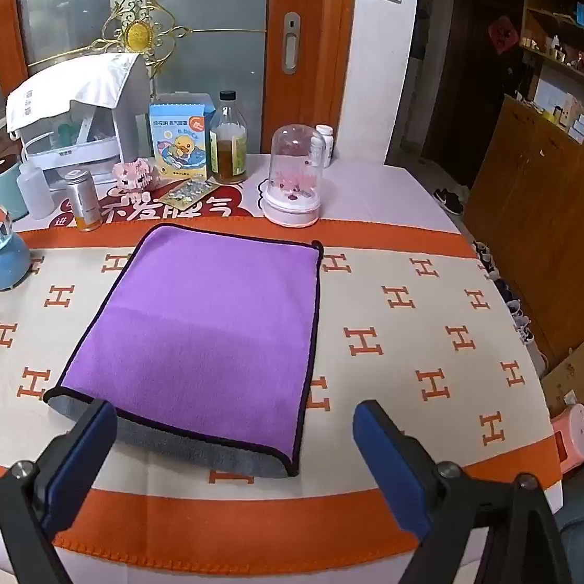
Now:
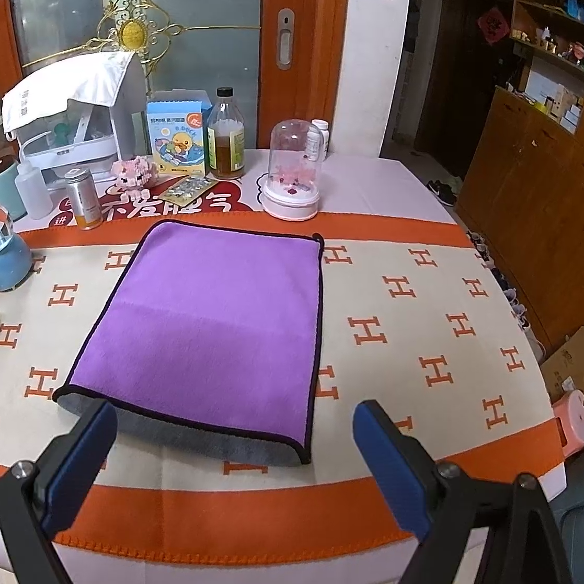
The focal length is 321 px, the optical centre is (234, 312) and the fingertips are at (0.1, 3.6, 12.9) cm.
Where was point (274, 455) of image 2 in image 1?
[260, 466]
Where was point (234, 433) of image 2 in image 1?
[220, 442]
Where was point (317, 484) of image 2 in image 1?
[304, 497]
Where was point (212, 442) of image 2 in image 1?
[198, 450]
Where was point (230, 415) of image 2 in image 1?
[218, 423]
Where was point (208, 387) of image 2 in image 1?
[198, 393]
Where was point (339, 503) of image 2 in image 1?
[324, 517]
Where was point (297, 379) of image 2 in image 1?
[289, 389]
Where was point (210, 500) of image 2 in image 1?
[195, 508]
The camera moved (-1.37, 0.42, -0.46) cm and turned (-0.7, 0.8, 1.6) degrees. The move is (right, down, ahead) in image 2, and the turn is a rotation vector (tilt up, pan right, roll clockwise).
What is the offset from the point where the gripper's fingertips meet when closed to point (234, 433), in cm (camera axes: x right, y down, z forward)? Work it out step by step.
Same point in image 1: (220, 442)
Lens distortion: small
Without the rotation = (220, 442) rotated by (0.7, -0.8, -1.6) degrees = (219, 438)
Parallax in x = 219 - 234 = -15 px
Pixels from centre = 219 - 234 = -15 px
Depth = (focal length * move right - pixels from centre * move ahead) / parallax = (321 * (-1.37) - (-15) * (-0.46)) / (-15) = (-439.77 - 6.9) / (-15) = -446.67 / (-15) = 29.8 cm
Right of the camera ≈ 0.0 cm
Down from the camera ≈ 11.8 cm
Offset = (right, down, depth) - fingertips = (0.0, 11.8, 29.8) - (0.1, 3.6, 12.9) = (-0.1, 8.2, 16.9) cm
Between the fingers? no
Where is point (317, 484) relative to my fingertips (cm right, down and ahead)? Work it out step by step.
Same point in image 1: (304, 497)
Lens distortion: too large to triangulate
Depth by eye ≈ 28.8 cm
Right of the camera ≈ 8.5 cm
Down from the camera ≈ 17.6 cm
Offset = (right, down, depth) - fingertips = (8.5, 17.6, 28.8) - (0.1, 3.6, 12.9) = (8.4, 14.0, 15.9) cm
Between the fingers? no
